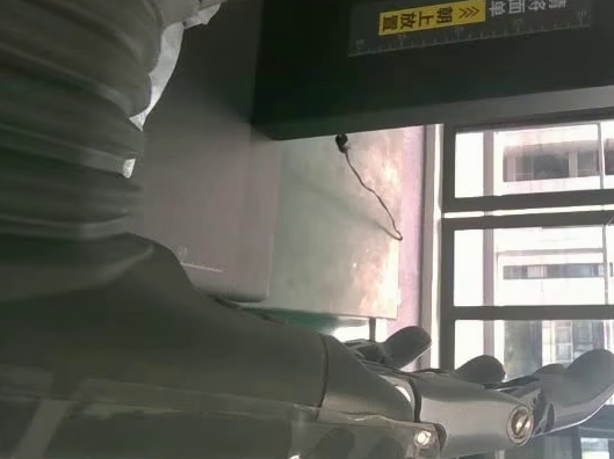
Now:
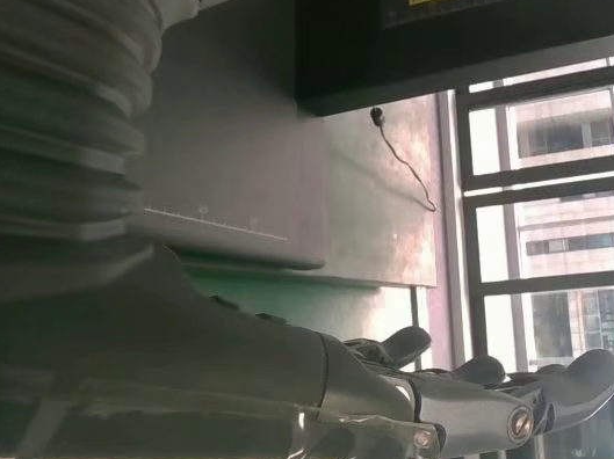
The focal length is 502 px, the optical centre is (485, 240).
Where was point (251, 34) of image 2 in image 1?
[204, 50]
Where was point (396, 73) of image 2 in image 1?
[358, 104]
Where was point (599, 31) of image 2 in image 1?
[572, 83]
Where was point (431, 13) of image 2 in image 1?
[399, 46]
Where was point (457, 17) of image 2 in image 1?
[427, 53]
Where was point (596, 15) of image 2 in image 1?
[569, 65]
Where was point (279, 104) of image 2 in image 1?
[229, 126]
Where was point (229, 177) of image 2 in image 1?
[158, 203]
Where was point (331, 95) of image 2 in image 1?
[288, 120]
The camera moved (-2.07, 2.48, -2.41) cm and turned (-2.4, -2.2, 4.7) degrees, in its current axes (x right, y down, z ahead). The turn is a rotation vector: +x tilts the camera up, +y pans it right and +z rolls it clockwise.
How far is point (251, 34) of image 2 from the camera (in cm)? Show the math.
Same point in image 1: (204, 50)
Lens distortion: small
Without the rotation = (204, 50) rotated by (2.4, 2.2, -4.7) degrees = (209, 53)
Shift in x = 209 − 251 = -42 px
Pixels from centre = 209 − 485 = -276 px
Depth = (focal length × move right − pixels from centre × move ahead) ÷ shift = (502 × (-2.07) − (-276) × (-2.41)) ÷ (-42) = (-1039.14 − 665.16) ÷ (-42) = -1704.3 ÷ (-42) = 40.6 cm
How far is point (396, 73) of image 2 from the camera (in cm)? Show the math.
Same point in image 1: (358, 104)
Lens distortion: small
Without the rotation = (358, 104) rotated by (2.4, 2.2, -4.7) degrees = (365, 93)
Shift in x = 365 − 396 = -31 px
Pixels from centre = 365 − 485 = -120 px
Depth = (focal length × move right − pixels from centre × move ahead) ÷ shift = (502 × (-2.07) − (-120) × (-2.41)) ÷ (-31) = (-1039.14 − 289.2) ÷ (-31) = -1328.34 ÷ (-31) = 42.8 cm
